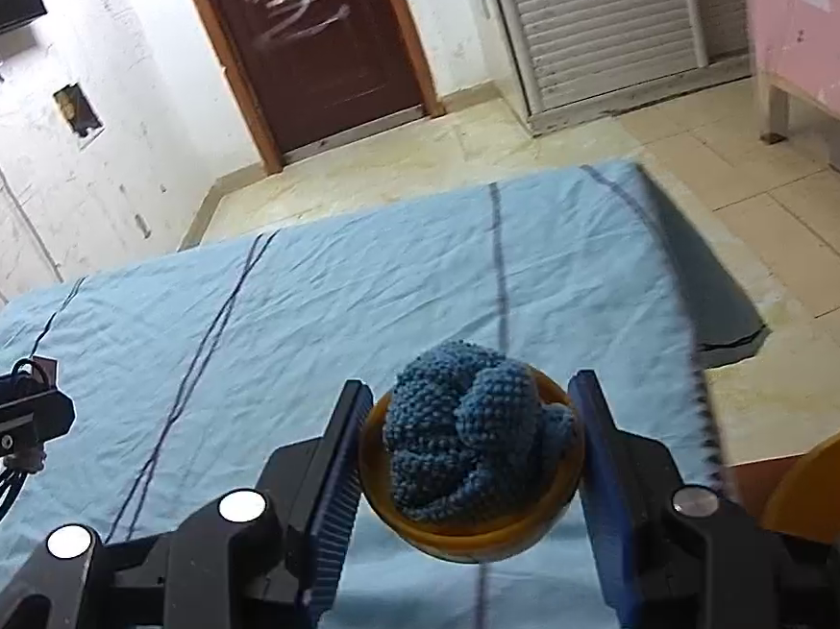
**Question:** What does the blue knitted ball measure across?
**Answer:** The width across the blue knitted ball works out to 3.3cm.

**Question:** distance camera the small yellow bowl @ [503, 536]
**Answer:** Looking through the camera, the small yellow bowl @ [503, 536] is about 8.9cm away.

